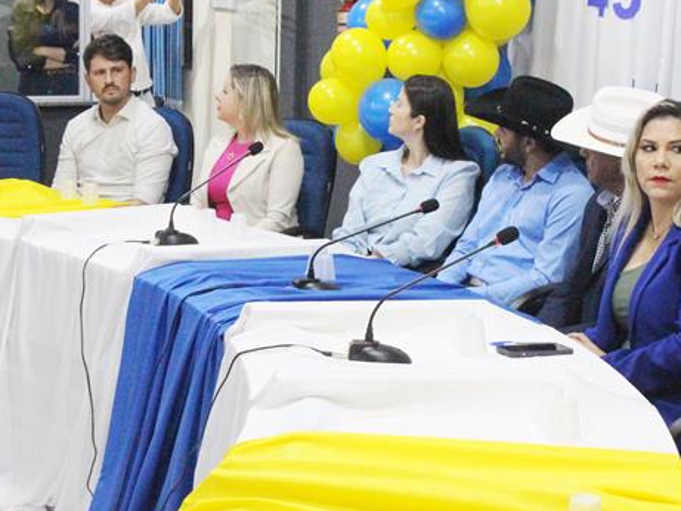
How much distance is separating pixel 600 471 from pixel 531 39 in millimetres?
3596

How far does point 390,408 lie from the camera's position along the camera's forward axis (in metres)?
2.67

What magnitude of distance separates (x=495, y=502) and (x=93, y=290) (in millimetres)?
2117

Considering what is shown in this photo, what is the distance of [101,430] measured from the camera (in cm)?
399

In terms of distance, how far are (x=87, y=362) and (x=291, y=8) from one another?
3.91 meters

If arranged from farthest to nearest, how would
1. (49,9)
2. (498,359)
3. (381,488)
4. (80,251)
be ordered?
(49,9)
(80,251)
(498,359)
(381,488)

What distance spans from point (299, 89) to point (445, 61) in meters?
2.29

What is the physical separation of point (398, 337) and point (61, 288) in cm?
127

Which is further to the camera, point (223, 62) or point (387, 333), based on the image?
point (223, 62)

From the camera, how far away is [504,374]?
272 centimetres

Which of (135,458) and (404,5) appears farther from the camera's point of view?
(404,5)

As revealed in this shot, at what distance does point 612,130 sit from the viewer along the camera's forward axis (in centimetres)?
424

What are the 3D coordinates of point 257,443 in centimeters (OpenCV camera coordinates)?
(-12, 27, 236)

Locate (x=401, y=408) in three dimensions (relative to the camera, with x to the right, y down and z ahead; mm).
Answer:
(97, 246, 2667)

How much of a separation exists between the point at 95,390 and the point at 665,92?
1994 millimetres

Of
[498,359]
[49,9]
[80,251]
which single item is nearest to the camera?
[498,359]

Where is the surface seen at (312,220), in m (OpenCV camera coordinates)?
(-0.10, -0.12, 5.58)

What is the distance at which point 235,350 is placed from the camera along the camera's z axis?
10.1 ft

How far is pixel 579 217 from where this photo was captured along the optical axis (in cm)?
450

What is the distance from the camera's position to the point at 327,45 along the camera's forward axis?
753 centimetres

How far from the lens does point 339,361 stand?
2.91 meters

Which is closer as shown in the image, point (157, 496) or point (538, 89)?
point (157, 496)

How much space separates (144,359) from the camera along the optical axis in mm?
3669
